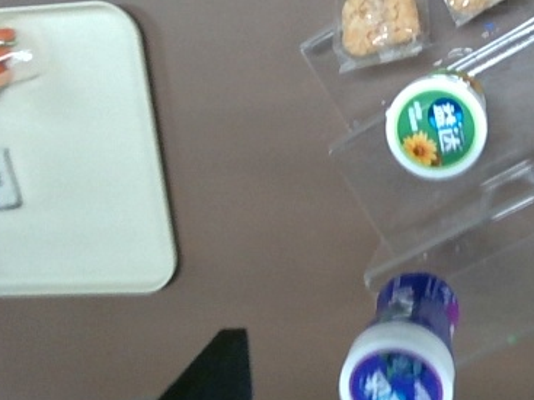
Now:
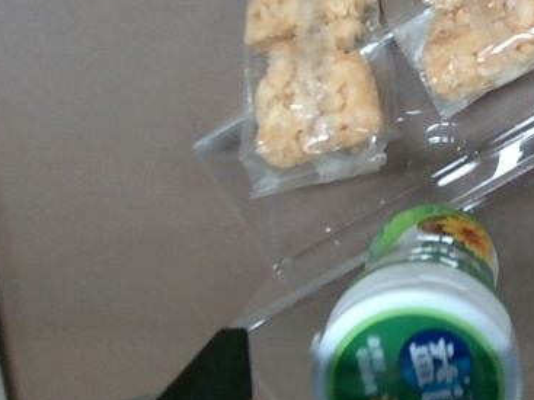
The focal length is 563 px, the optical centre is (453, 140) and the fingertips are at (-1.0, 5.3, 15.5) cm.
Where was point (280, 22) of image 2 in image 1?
out of view
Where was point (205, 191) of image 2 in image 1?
[306, 77]
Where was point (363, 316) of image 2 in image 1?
[411, 92]
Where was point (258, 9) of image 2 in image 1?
out of view
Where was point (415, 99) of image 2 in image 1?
[441, 15]
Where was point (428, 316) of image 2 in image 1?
[442, 92]
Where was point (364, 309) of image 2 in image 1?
[411, 88]
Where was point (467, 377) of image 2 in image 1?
[460, 122]
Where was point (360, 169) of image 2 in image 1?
[406, 55]
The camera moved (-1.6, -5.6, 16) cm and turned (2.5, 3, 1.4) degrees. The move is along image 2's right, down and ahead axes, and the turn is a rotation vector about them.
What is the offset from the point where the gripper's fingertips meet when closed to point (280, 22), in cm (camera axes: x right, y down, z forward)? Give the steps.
Match in image 1: out of view, so can't triangulate
Estimated depth: about 26.6 cm
Right of the camera = (x - centre x) * depth / focal length = (280 - 453) * 26.6 / 563 = -8.2 cm
Down from the camera = (y - centre y) * depth / focal length = (22 - 140) * 26.6 / 563 = -5.6 cm
From the fingertips = (right, down, depth) - fingertips = (-8.2, -5.6, 26.6) - (-1.0, 5.3, 15.5) = (-7.2, -10.9, 11.1) cm
Is that point where the fingertips would close? no
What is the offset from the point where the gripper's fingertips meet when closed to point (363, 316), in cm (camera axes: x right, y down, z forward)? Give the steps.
Match in image 1: (411, 92)
Lens distortion: small
Corrected for the turn = (411, 92) rotated by (-2.5, -3, -1.4) degrees = (381, 118)
Parallax in y = 118 - 316 = -198 px
Pixels from centre = 118 - 140 = -22 px
Depth = (focal length * move down - pixels from centre * move ahead) / parallax = (563 * (-5.6) - (-22) * 16) / (-198) = (-3152.8 - (-352)) / (-198) = -2800.8 / (-198) = 14.1 cm
Right of the camera = (x - centre x) * depth / focal length = (363 - 453) * 14.1 / 563 = -2.3 cm
Down from the camera = (y - centre y) * depth / focal length = (316 - 140) * 14.1 / 563 = 4.4 cm
From the fingertips = (right, down, depth) - fingertips = (-2.3, 4.4, 14.1) - (-1.0, 5.3, 15.5) = (-1.3, -0.9, -1.4) cm
Is that point where the fingertips would close? maybe
